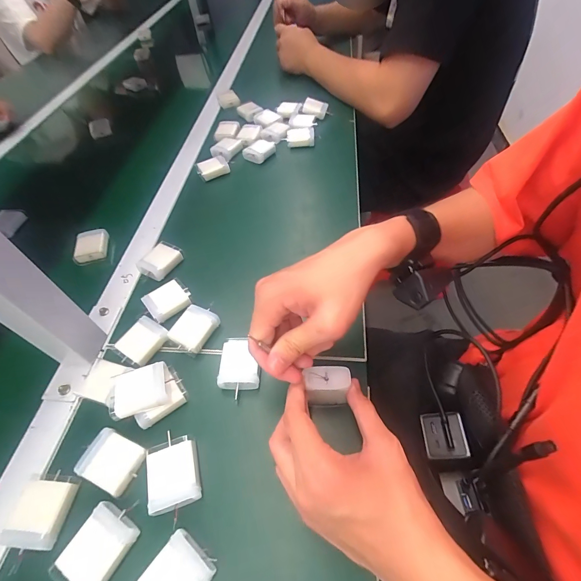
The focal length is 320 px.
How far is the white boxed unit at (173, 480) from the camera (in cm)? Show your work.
Edge pixels: (168, 433), (168, 512)
Real size ≈ 6.8 cm
Size in pixels = 512 - 433 = 79 px
Depth = focal length · real size / size in pixels = 320 · 6.8 / 79 = 27.5 cm
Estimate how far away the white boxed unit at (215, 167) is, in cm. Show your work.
Edge pixels: (198, 174), (227, 162)
Real size ≈ 5.4 cm
Size in pixels = √((227 - 198)² + (174 - 162)²) = 31 px
Depth = focal length · real size / size in pixels = 320 · 5.4 / 31 = 55.7 cm
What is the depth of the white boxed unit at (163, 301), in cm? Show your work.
Edge pixels: (150, 314), (187, 289)
Real size ≈ 5.5 cm
Size in pixels = √((187 - 150)² + (314 - 289)²) = 45 px
Depth = focal length · real size / size in pixels = 320 · 5.5 / 45 = 39.1 cm
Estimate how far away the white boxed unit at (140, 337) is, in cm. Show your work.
Edge pixels: (157, 323), (126, 358)
Real size ≈ 5.3 cm
Size in pixels = √((157 - 126)² + (358 - 323)²) = 47 px
Depth = focal length · real size / size in pixels = 320 · 5.3 / 47 = 36.1 cm
